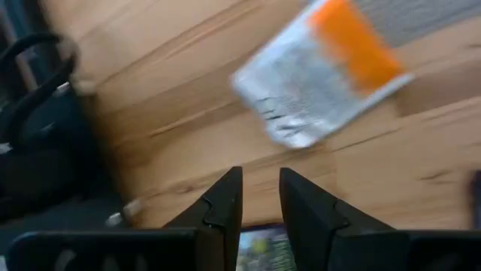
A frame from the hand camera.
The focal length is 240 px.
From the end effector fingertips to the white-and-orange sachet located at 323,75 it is 7.2 cm.
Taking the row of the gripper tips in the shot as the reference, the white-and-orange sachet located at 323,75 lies above it.
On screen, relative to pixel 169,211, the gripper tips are higher.
